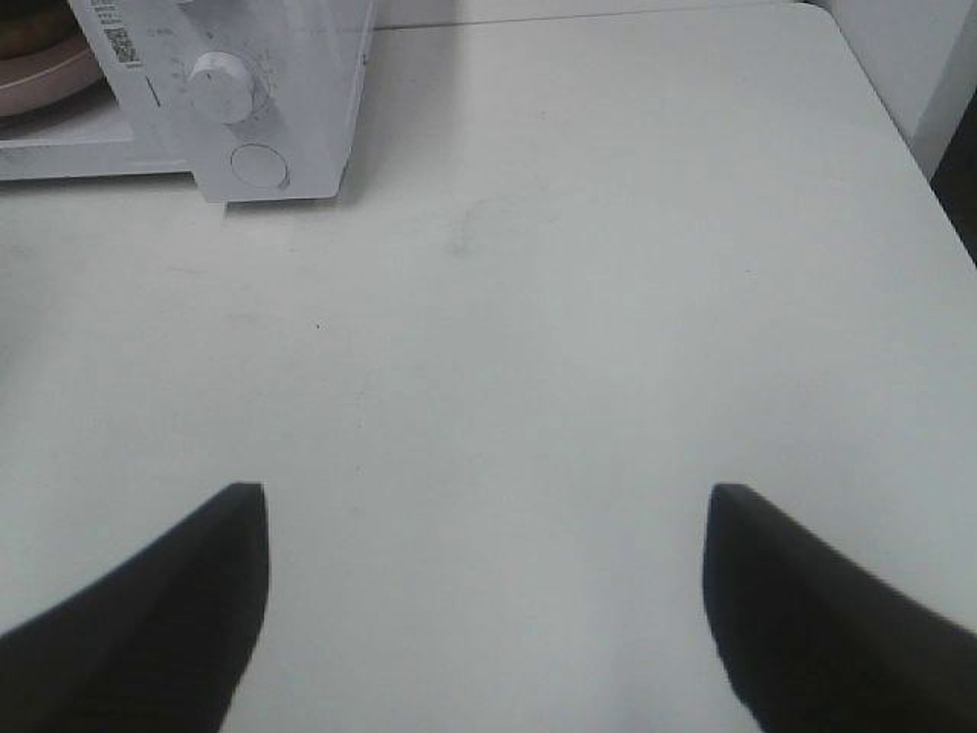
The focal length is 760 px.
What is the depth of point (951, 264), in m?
0.463
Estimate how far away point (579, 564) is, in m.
0.357
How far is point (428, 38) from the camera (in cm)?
67.1
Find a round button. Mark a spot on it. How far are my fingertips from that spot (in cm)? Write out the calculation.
Where the fingertips would meet: pixel (489, 534), depth ≈ 12.0 cm
Round button: pixel (222, 84), depth ≈ 43.3 cm
Forward = object depth - fingertip depth = 43.3 - 12.0 = 31.3 cm
Right of the fingertips ≈ -15.1 cm
Down from the fingertips ≈ -17.3 cm
Straight-line distance = √(forward² + right² + down²) = √(31.3² + (-15.1)² + (-17.3)²) = 38.8 cm
